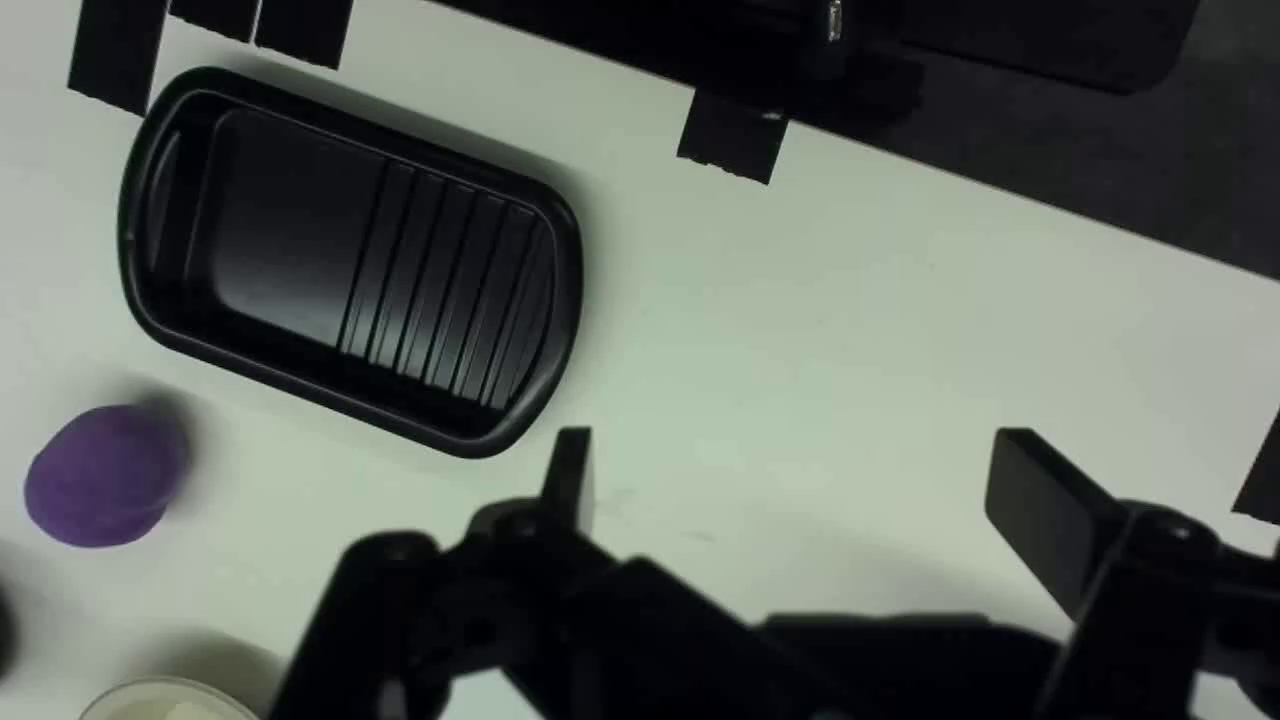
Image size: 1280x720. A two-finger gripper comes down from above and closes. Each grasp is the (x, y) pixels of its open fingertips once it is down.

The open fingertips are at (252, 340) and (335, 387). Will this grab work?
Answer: No

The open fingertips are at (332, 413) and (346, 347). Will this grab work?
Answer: Yes

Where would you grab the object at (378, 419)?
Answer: [[320, 409], [337, 342]]

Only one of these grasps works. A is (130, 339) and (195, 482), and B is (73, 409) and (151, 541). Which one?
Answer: B

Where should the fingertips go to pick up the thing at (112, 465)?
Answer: [[82, 403], [152, 542]]

